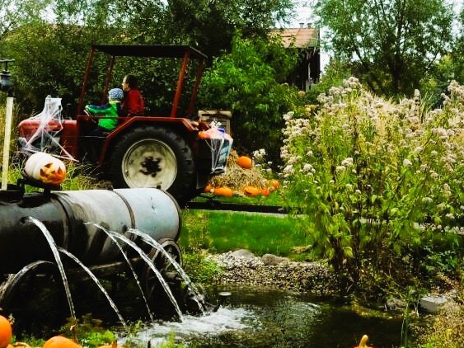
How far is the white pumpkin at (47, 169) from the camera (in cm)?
578.9
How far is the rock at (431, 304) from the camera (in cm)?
683.6
